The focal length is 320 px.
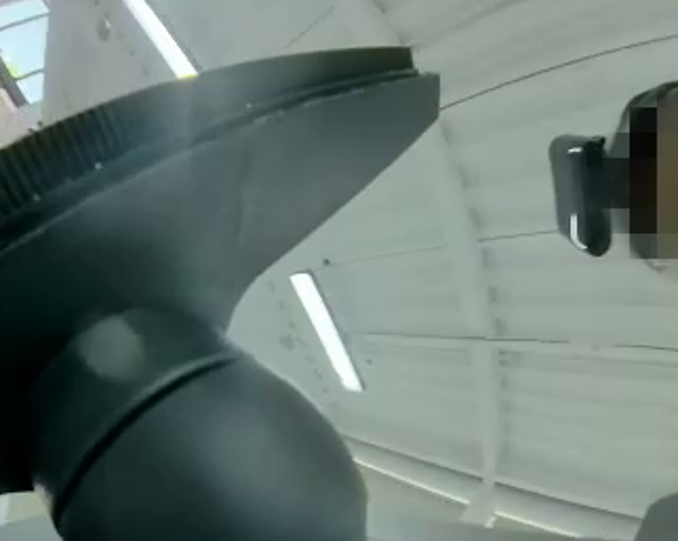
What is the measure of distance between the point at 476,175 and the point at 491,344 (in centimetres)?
99.2

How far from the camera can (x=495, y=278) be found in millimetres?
1832

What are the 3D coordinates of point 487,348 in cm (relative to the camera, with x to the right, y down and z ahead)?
(94.6, 45.0, 202.6)

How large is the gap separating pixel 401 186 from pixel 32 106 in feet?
17.428

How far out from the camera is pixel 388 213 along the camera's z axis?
6.627 ft

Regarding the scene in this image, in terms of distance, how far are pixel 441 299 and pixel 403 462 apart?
6.009 ft

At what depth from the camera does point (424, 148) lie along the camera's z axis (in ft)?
5.584

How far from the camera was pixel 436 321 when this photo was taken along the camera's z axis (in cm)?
216.8

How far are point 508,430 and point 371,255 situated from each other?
1.597 meters

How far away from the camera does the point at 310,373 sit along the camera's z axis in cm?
329.5

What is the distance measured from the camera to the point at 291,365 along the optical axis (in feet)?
11.185

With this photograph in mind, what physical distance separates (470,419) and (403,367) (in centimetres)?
65.7

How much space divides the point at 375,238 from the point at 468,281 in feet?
2.007

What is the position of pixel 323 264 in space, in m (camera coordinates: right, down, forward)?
(-0.117, -0.050, 2.505)

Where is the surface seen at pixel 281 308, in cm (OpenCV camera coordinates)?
(-54.2, 35.8, 303.5)

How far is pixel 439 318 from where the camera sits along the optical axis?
2.146m

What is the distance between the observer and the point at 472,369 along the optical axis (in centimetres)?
215.8

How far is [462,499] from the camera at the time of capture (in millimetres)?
2367
